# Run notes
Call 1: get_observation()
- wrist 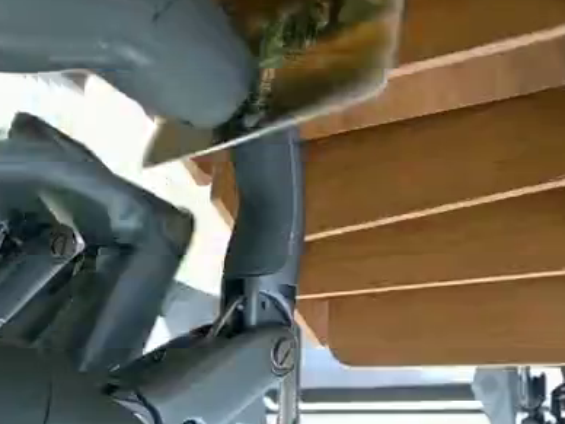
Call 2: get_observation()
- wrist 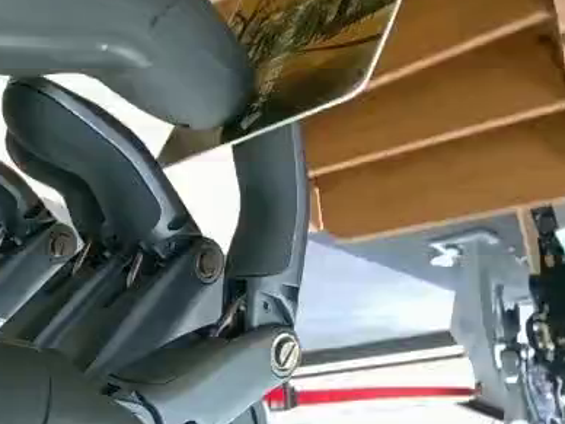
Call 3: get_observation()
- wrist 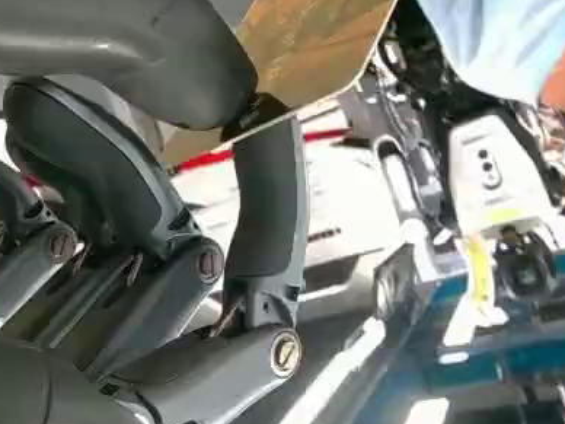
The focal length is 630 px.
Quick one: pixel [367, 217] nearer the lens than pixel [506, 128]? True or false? False.
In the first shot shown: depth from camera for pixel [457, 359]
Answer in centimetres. 21.8
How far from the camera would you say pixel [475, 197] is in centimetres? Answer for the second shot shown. 23.8
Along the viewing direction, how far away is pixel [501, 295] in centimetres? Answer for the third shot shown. 218.3
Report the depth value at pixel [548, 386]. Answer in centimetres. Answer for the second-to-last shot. 198.6
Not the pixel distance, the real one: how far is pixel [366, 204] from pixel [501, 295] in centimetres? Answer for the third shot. 595.7
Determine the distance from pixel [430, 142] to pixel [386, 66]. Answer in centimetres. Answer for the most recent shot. 29.6
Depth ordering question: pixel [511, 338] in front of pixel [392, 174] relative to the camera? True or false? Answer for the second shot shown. False.
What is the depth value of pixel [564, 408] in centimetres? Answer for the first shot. 197.8
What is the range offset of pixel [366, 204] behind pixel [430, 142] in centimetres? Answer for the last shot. 602.3
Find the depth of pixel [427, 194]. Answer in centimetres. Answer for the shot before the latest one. 24.5
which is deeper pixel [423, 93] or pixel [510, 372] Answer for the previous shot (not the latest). pixel [510, 372]
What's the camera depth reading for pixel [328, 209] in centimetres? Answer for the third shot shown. 829.9
